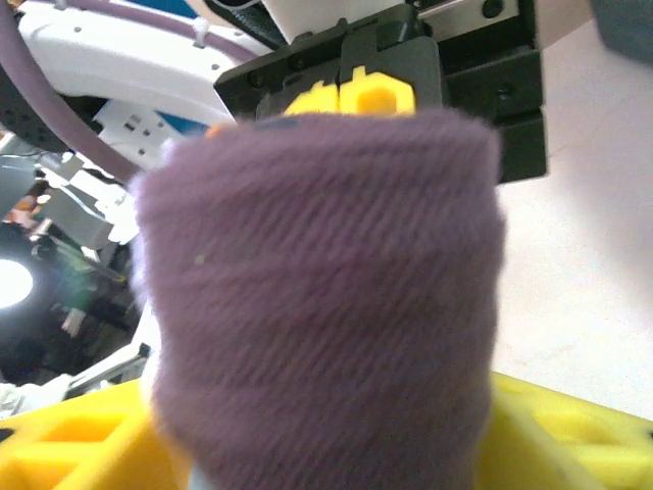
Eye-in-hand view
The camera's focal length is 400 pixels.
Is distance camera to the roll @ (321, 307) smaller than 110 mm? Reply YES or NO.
YES
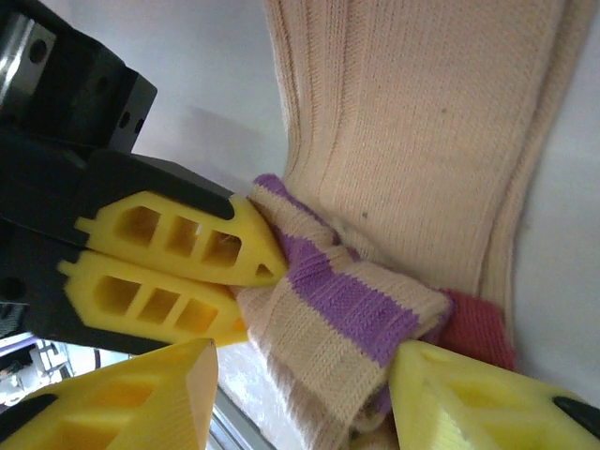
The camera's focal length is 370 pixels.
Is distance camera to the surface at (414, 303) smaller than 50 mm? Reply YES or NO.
NO
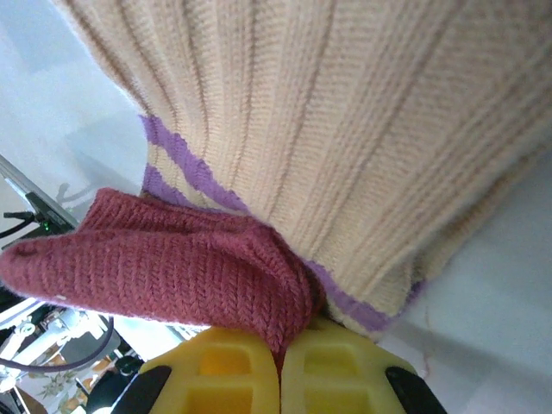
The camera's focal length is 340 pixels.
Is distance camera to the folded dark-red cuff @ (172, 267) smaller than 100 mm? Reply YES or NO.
YES
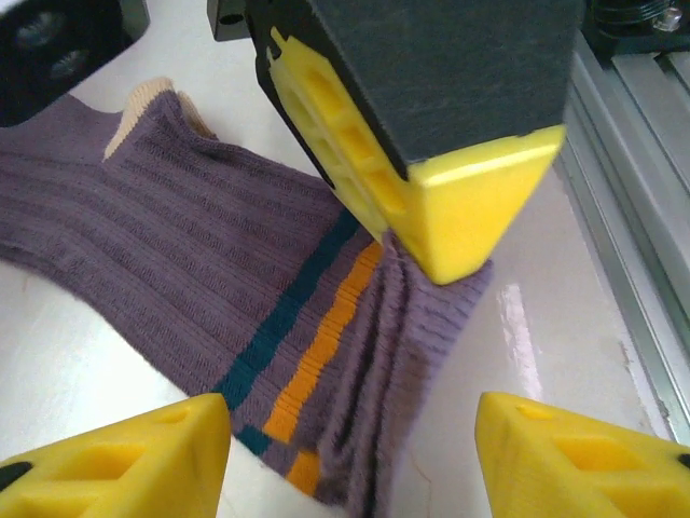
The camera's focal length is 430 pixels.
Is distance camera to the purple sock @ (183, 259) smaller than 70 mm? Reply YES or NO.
NO
